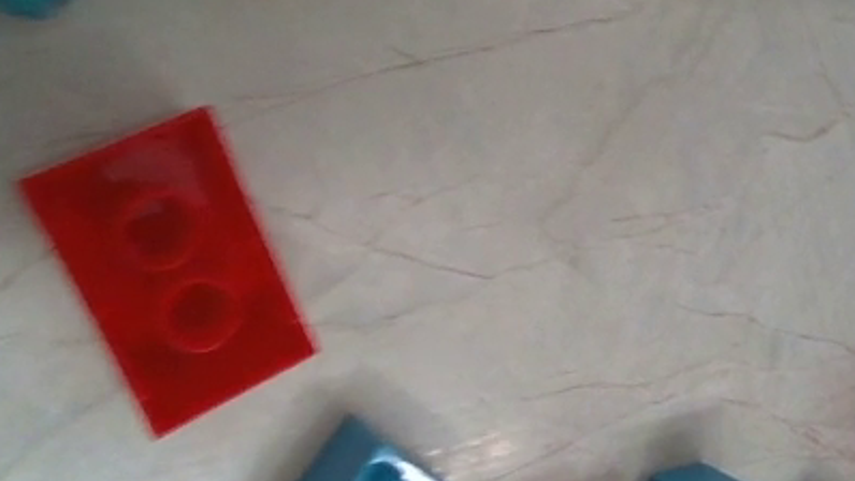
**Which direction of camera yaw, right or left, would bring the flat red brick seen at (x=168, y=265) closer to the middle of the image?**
left

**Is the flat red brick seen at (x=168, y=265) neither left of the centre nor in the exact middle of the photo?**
no

